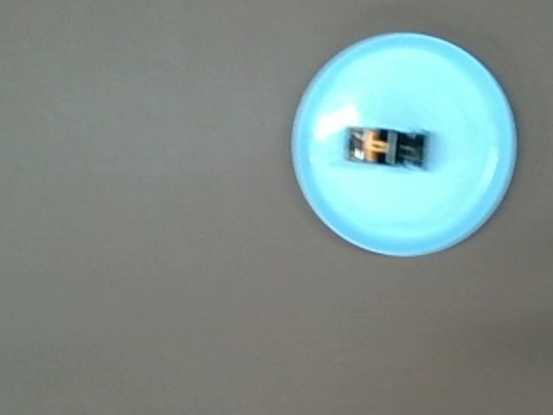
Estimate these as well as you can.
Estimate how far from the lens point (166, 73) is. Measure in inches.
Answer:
24.5 inches.
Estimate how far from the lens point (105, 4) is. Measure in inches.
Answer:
24.8 inches.
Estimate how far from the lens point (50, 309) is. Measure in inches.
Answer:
26.2 inches.
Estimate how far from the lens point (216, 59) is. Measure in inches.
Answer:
24.0 inches.
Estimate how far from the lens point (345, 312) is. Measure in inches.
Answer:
23.7 inches.
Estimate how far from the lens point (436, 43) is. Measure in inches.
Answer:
21.7 inches.
